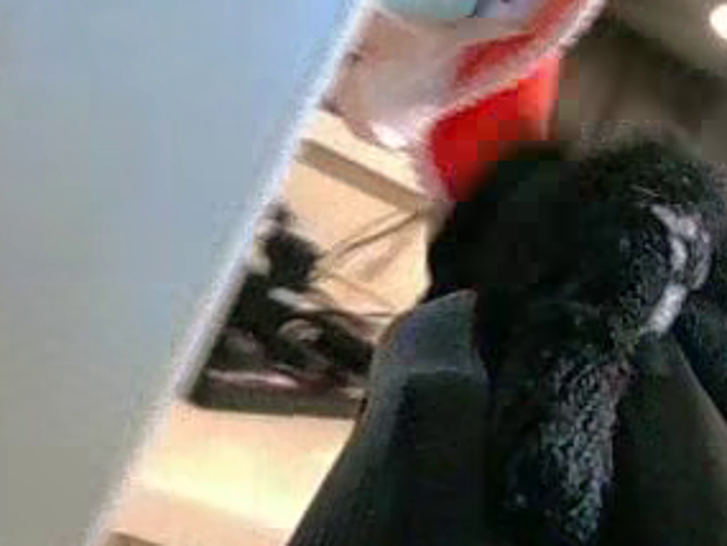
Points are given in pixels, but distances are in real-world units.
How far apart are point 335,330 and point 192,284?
561mm

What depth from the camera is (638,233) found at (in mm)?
71

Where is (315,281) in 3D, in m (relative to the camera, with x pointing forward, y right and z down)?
(0.932, -0.042, 0.008)

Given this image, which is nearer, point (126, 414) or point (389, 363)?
point (389, 363)

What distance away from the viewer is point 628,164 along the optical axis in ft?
0.247

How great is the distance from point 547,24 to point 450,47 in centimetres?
4.3

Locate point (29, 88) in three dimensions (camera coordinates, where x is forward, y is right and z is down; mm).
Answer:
(277, -87, -49)

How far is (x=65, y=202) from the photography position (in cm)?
28.9

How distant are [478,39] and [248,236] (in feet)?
0.599

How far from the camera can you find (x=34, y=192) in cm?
28.5

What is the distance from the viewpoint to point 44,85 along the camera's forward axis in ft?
0.912

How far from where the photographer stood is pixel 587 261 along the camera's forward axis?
71 mm

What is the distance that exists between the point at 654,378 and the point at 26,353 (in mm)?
256

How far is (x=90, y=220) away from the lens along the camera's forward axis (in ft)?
0.960

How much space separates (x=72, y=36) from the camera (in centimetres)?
27.7

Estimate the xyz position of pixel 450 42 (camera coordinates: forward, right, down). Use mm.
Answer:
(450, 38, -101)

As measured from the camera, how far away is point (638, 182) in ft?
0.244

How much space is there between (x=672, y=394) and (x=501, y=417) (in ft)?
0.039

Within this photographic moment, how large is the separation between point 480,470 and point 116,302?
0.824 feet
